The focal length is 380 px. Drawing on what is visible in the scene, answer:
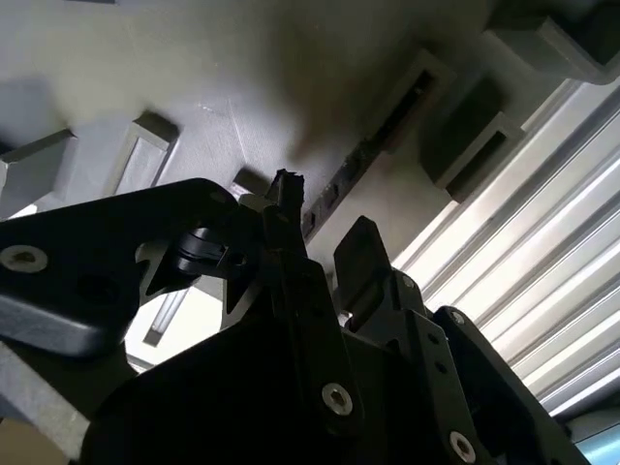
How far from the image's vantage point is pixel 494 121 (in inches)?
5.39

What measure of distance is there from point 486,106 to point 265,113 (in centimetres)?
9.0

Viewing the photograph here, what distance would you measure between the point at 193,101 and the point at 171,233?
3.56 inches

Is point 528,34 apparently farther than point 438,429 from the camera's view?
Yes

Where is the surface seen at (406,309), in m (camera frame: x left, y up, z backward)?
(-0.025, -0.020, -0.099)

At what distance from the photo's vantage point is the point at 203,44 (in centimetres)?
14.7

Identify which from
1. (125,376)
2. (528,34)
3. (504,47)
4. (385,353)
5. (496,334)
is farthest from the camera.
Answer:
(496,334)

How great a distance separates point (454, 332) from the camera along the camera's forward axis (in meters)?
0.106

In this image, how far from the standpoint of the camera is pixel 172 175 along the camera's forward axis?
0.175 metres

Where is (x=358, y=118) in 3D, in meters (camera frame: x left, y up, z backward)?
(-0.021, 0.047, -0.159)

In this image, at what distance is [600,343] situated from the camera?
22.7 cm

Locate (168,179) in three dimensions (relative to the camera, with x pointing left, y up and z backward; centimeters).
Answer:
(6.5, 2.4, -17.6)

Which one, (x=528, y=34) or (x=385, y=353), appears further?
(x=528, y=34)

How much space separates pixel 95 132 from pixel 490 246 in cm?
19.6

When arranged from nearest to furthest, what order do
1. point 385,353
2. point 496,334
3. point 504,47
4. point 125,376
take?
point 125,376 → point 385,353 → point 504,47 → point 496,334

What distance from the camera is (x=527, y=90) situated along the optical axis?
0.152 meters

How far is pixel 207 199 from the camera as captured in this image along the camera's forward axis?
0.105 metres

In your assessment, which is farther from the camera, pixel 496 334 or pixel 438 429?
pixel 496 334

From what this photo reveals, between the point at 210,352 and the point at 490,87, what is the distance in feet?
0.475

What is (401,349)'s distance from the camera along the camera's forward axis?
9.1 cm

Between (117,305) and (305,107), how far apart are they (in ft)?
0.382

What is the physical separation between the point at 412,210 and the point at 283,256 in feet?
0.337

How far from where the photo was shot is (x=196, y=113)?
16.1 centimetres
